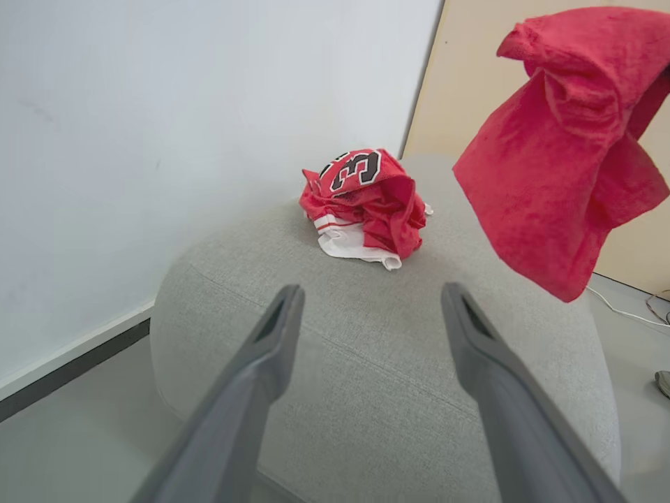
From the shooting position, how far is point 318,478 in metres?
0.356

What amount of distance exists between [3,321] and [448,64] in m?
1.538

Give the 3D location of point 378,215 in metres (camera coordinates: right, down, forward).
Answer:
(0.053, -0.044, 0.413)

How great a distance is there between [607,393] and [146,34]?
2.407 ft

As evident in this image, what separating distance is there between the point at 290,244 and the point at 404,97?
122.1 cm

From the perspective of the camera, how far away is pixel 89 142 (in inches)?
19.44

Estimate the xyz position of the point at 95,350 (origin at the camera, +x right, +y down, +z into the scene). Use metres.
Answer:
(-0.421, 0.174, 0.620)

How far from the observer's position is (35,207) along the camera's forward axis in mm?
466

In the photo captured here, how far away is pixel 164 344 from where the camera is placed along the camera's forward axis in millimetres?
420

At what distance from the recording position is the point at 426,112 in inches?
58.29

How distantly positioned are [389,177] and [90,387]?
1.987ft

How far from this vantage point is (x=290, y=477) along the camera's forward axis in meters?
0.382

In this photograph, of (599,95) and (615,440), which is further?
(615,440)

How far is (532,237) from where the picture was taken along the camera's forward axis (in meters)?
0.259

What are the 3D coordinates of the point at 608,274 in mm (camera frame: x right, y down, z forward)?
(1111, 93, 1271)

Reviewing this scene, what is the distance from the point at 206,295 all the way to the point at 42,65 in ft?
1.090

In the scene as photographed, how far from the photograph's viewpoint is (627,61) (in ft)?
0.663

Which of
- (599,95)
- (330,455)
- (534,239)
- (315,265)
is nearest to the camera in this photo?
(599,95)

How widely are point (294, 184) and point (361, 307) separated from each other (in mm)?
680

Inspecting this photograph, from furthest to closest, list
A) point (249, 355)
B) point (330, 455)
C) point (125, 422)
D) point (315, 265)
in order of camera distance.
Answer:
point (125, 422) → point (315, 265) → point (330, 455) → point (249, 355)

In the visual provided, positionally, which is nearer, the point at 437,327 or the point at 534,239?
the point at 534,239

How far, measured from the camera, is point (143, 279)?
2.175 ft

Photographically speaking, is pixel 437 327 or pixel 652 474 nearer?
pixel 437 327
